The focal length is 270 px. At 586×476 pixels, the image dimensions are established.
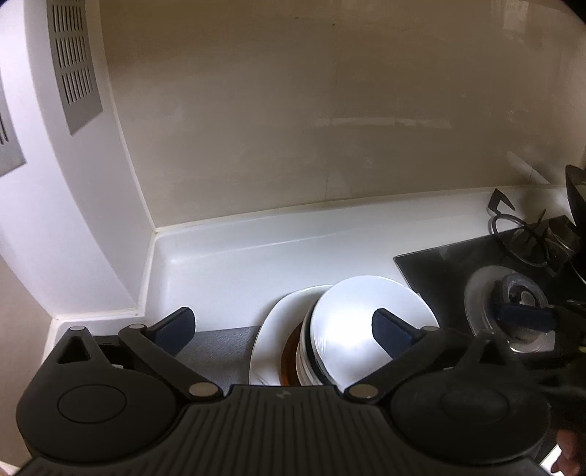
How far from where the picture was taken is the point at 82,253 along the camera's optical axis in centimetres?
20.9

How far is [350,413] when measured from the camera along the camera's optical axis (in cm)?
5.2

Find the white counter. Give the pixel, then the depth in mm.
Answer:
(256,256), 410 mm

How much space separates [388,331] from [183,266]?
34.5cm

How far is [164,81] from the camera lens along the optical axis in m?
0.243

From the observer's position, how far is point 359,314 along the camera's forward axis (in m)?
0.213

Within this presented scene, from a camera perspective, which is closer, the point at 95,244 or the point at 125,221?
the point at 95,244

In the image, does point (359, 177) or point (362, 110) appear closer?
point (362, 110)

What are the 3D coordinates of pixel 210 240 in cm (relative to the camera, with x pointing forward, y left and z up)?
(40.0, 11.4, 1.0)

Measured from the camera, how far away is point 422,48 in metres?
0.262

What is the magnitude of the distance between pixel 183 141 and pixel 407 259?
1.191ft

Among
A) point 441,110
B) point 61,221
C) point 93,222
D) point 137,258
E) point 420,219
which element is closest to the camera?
point 61,221

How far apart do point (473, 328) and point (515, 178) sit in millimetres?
450

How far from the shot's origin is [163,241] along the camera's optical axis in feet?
1.240

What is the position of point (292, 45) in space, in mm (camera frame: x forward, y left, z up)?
(247, -7, 228)

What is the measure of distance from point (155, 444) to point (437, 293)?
0.395 meters

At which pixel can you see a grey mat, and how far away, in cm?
(216, 348), 29.4 cm

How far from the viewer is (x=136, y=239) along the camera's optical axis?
0.303 m

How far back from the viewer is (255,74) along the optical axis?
26.5 centimetres
